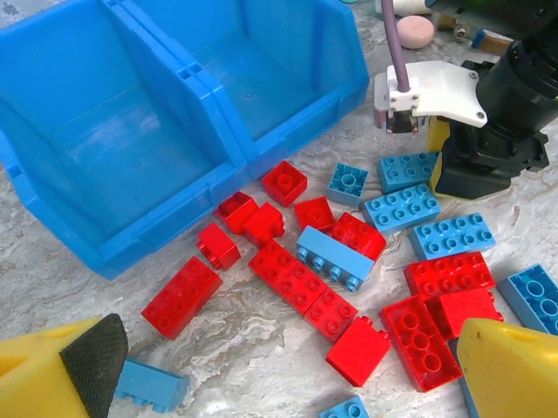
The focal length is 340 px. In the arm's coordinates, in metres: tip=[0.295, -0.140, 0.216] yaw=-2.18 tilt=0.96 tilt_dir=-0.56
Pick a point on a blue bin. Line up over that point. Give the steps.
Blue bin: pixel (214, 104)
Going straight down, the gripper lands at: (305, 380)
Error right in the image ≈ -0.064 m
Error up in the image ≈ 0.188 m
Image right, in the arm's axes = (cos(yaw), sin(yaw)) = (cos(-2.18), sin(-2.18)) = (-0.572, -0.820)
Image up, in the arm's axes = (-sin(yaw), cos(yaw)) = (0.820, -0.572)
Move = error right × image right + error up × image up = -0.064 × (-0.572, -0.820) + 0.188 × (0.820, -0.572) = (0.191, -0.055) m
Goal = tip + move = (0.295, -0.140) + (0.191, -0.055) = (0.486, -0.195) m
Length of the move = √(0.191² + (-0.055)²) = 0.199 m
Lined up already (within 0.02 m)? 0.199 ≥ 0.02, so no
